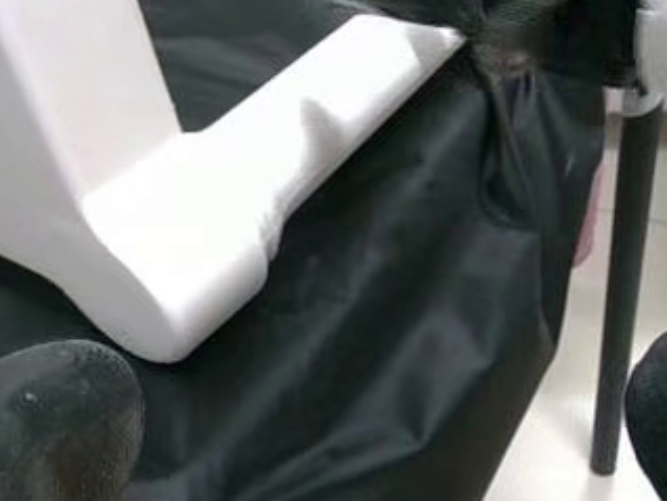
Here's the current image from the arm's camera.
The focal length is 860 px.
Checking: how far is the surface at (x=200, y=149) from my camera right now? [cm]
approximately 25.5 centimeters
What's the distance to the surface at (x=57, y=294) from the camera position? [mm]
approximately 280 millimeters
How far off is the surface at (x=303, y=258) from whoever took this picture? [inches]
approximately 11.5 inches
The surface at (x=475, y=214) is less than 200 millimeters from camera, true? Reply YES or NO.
NO
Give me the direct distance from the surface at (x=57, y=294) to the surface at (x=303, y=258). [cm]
approximately 8.3 centimeters
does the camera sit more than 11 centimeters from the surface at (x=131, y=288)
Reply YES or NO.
YES
